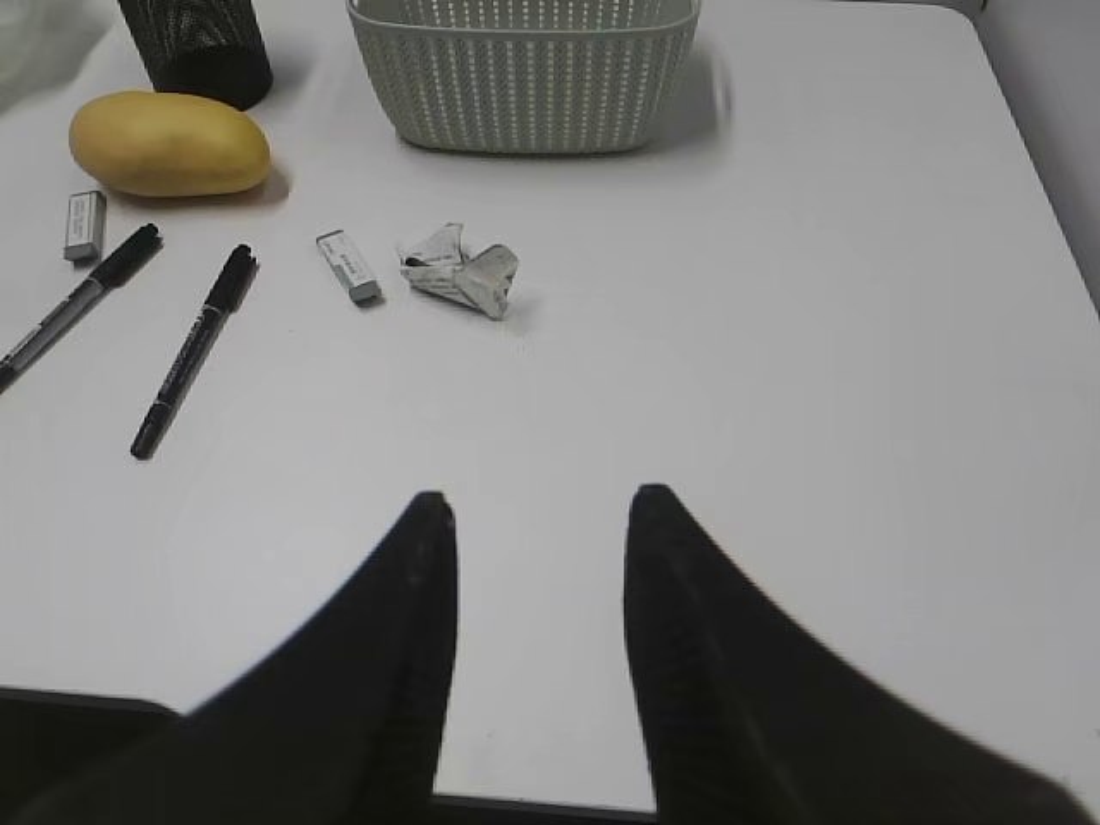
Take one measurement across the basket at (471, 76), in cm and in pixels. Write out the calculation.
Physical size ~ 18.1 cm
Edges: (370, 77), (678, 77)
Size in the image = 678 - 370 = 308 px
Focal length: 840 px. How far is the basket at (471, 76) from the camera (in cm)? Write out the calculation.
Depth = focal length * physical size / size in the image = 840 * 18.1 / 308 = 49.4 cm
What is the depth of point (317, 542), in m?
0.372
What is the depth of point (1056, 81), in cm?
55.7
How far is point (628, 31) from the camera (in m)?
0.461
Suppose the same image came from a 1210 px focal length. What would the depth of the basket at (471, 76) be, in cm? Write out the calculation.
Depth = focal length * physical size / size in the image = 1210 * 18.1 / 308 = 71.1 cm
